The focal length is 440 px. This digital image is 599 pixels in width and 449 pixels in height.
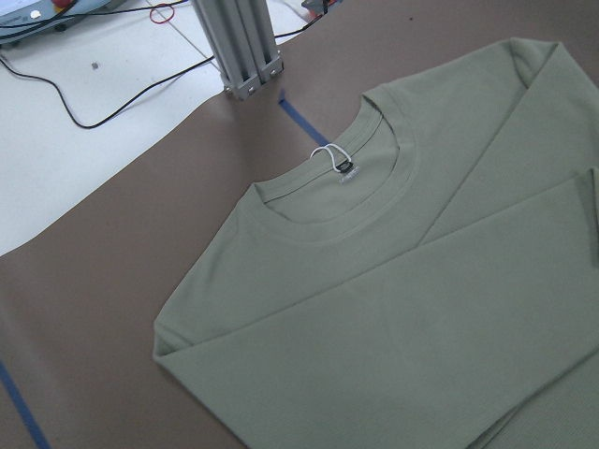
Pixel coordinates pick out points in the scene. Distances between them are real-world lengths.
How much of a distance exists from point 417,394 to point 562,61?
0.38m

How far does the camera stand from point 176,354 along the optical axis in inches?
16.06

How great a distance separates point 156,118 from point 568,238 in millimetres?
541

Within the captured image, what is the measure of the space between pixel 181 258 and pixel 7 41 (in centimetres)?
53.6

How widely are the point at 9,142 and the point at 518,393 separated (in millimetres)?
730

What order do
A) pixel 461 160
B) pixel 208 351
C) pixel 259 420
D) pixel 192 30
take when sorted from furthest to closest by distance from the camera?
1. pixel 192 30
2. pixel 461 160
3. pixel 208 351
4. pixel 259 420

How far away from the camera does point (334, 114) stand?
478 millimetres

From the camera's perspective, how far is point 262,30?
0.44 metres

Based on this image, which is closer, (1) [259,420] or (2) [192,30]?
(1) [259,420]

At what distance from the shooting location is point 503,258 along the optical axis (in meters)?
0.40

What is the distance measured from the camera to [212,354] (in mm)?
403

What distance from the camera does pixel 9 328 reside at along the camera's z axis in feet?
1.43

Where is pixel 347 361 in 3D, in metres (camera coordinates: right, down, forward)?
(0.042, 0.120, 0.387)

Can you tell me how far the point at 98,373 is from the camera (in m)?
0.41

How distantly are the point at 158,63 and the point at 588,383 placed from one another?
0.67 m

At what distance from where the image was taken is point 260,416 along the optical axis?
380 mm

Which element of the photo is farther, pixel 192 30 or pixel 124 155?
pixel 192 30

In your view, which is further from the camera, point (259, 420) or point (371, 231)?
point (371, 231)

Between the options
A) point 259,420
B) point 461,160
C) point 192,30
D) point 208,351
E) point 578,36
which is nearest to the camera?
point 259,420

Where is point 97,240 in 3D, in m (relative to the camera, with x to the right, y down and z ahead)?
(-0.213, 0.015, 0.459)

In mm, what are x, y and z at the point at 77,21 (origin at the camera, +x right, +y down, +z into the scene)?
(-366, -337, 711)

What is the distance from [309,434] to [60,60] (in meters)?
0.67

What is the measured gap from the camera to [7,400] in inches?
16.25
